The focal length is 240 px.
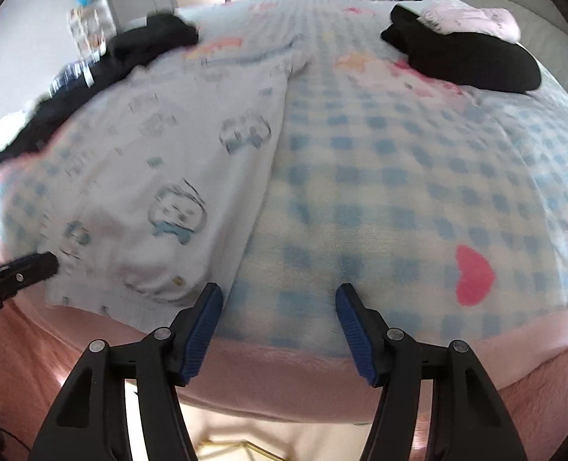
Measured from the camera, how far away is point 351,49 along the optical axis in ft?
0.914

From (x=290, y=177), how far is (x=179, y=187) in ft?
0.240

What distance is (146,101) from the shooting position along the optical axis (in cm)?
21.7

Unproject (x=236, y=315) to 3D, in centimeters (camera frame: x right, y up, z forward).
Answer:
(-2.4, -4.3, 11.1)

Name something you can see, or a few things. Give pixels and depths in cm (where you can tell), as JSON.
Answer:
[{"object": "folded black garment", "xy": [463, 57]}, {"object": "blanket", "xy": [394, 177], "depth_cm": 13.2}]

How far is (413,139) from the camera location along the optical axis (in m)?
0.147

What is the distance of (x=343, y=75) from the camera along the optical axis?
22.3cm

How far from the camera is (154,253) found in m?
0.123

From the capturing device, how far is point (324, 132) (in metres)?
0.161

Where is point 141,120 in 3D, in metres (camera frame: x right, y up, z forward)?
(-0.145, 0.113, 0.191)

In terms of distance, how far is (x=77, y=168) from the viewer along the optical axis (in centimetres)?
16.6

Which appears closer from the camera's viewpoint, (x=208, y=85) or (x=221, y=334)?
(x=221, y=334)

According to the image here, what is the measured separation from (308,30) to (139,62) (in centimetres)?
33.3

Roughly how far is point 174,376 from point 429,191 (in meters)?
0.159

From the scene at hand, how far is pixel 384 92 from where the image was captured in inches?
7.48

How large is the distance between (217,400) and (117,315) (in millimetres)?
78

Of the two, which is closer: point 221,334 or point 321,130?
point 221,334

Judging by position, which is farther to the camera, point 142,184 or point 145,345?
point 142,184
